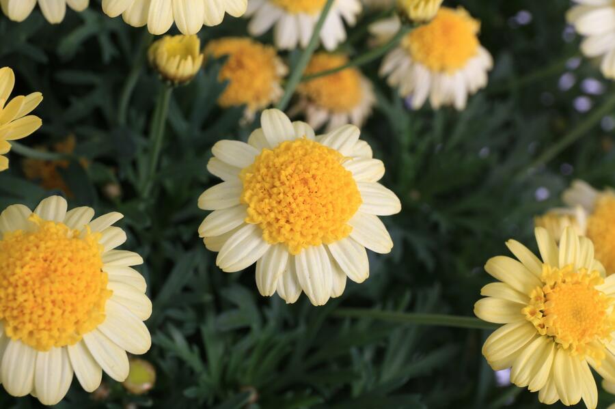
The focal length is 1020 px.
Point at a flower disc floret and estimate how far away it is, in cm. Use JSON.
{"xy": [301, 195], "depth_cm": 19.6}
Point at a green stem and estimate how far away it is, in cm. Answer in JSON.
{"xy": [415, 319], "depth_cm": 21.3}
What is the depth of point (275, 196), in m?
0.20
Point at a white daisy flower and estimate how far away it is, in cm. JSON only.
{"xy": [296, 207], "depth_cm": 19.5}
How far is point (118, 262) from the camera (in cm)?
18.9
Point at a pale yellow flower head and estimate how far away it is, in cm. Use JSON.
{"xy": [176, 57], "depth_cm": 20.4}
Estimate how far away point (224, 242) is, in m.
0.20
